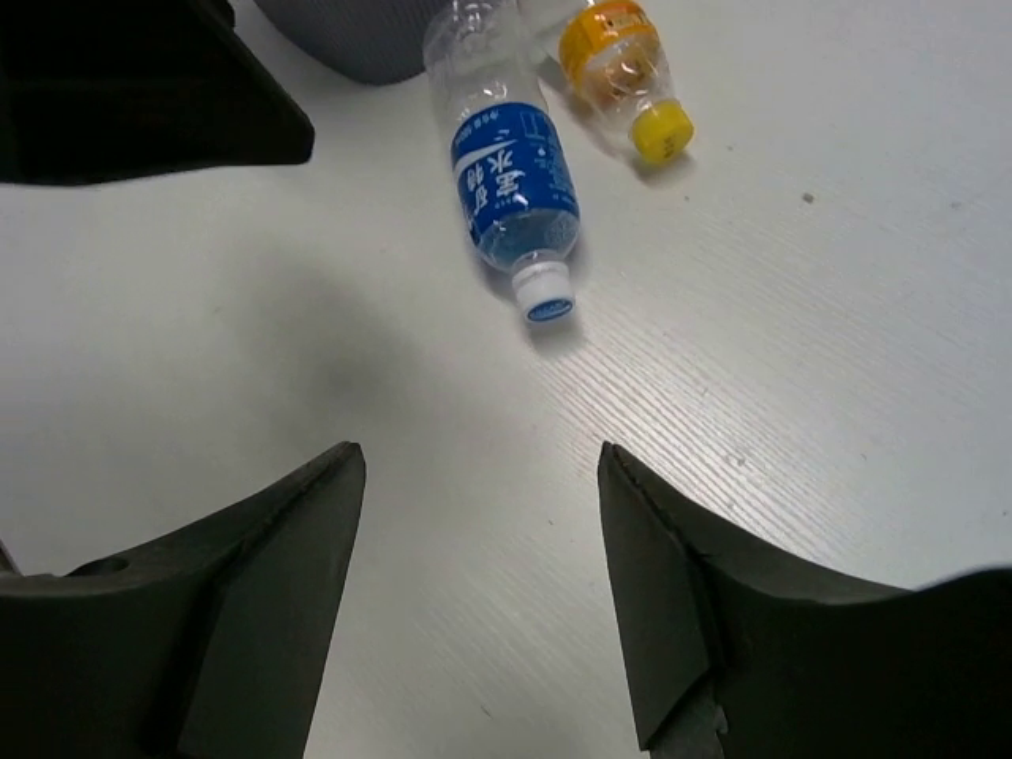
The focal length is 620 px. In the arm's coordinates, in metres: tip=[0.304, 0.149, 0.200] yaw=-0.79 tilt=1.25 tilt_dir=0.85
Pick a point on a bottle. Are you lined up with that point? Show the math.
Bottle: at (511, 173)
Going straight down, the gripper lands at: (568, 543)
Gap right in the picture ≈ -0.018 m
Gap up in the picture ≈ 0.182 m
Picture right, in the arm's axes = (cos(yaw), sin(yaw)) = (cos(-0.79), sin(-0.79)) = (0.704, -0.710)
Picture up, in the arm's axes = (-sin(yaw), cos(yaw)) = (0.710, 0.704)
Move = gap right × picture right + gap up × picture up = -0.018 × (0.704, -0.710) + 0.182 × (0.710, 0.704) = (0.117, 0.141) m
Goal = tip + move = (0.304, 0.149) + (0.117, 0.141) = (0.421, 0.290) m
Distance to move = √(0.117² + 0.141²) = 0.183 m
Lined up (within 0.02 m)? 0.183 ≥ 0.02, so no
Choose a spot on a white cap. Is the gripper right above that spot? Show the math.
White cap: at (543, 288)
Going straight down, the gripper lands at: (568, 543)
Gap right in the picture ≈ -0.007 m
Gap up in the picture ≈ 0.131 m
Picture right, in the arm's axes = (cos(yaw), sin(yaw)) = (cos(-0.79), sin(-0.79)) = (0.704, -0.710)
Picture up, in the arm's axes = (-sin(yaw), cos(yaw)) = (0.710, 0.704)
Move = gap right × picture right + gap up × picture up = -0.007 × (0.704, -0.710) + 0.131 × (0.710, 0.704) = (0.088, 0.097) m
Goal = tip + move = (0.304, 0.149) + (0.088, 0.097) = (0.392, 0.246) m
Distance to move = √(0.088² + 0.097²) = 0.131 m
Lined up (within 0.02 m)? 0.131 ≥ 0.02, so no
